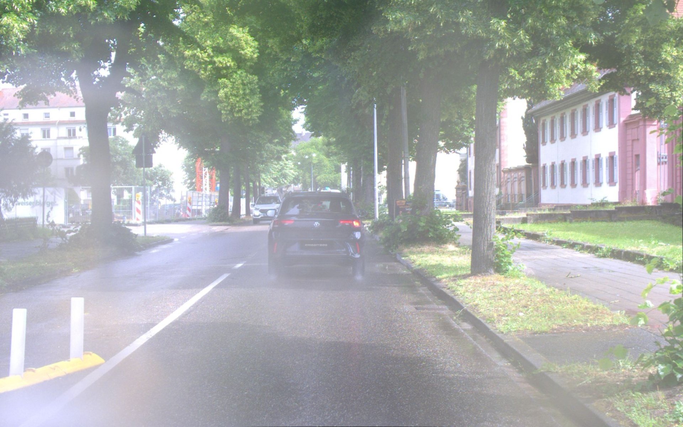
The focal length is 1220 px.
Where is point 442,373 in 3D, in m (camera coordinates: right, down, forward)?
(0.86, 1.37, 10.18)

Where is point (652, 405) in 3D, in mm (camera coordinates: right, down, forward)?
(2023, 1257, 7871)

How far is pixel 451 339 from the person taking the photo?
12730mm

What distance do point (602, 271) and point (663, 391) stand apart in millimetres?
12255

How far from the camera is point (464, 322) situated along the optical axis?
1427cm

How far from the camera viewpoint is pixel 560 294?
50.8 feet

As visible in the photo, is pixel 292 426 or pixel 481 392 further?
pixel 481 392

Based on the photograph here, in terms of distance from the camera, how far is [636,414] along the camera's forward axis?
7.76m

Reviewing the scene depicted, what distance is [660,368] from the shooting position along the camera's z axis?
29.8ft

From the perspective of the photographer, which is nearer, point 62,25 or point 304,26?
point 62,25

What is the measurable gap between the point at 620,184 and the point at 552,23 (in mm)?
46691

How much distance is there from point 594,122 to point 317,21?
34688 mm

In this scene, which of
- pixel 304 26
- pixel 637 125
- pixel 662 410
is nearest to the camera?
pixel 662 410

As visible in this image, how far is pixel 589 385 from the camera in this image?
29.2 ft

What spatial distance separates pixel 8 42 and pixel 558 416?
41.3ft

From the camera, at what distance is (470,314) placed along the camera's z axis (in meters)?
15.1

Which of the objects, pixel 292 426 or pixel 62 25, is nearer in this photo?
pixel 292 426

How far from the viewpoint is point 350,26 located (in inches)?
1685

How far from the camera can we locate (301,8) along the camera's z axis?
35966mm

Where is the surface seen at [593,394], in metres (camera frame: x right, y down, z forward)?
(1.77, 1.28, 8.47)

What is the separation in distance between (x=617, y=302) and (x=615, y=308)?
0.12 m

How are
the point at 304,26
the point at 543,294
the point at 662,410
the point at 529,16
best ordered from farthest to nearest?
the point at 304,26 > the point at 529,16 > the point at 543,294 > the point at 662,410

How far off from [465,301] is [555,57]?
4.41 metres
